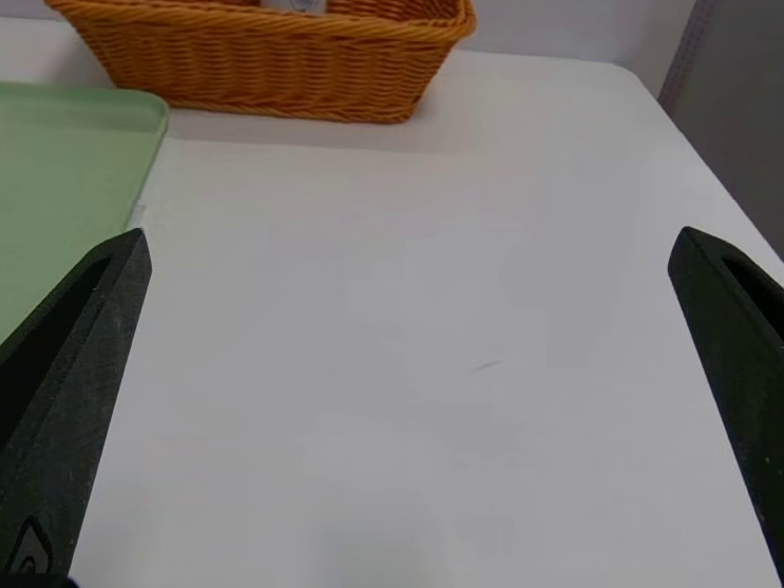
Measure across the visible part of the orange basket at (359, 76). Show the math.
Physical size ~ 26.1 cm
Edges: (53, 9), (458, 40)
Size in pixels = sqrt((458 - 53)**2 + (40 - 9)**2) = 406 px
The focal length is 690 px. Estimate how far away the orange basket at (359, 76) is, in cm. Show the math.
Depth = focal length * physical size / size in pixels = 690 * 26.1 / 406 = 44.4 cm
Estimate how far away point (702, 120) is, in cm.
74.7
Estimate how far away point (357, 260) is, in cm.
39.2
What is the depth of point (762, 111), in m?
0.735
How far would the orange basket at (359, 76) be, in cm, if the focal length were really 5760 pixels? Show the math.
Depth = focal length * physical size / size in pixels = 5760 * 26.1 / 406 = 370.3 cm
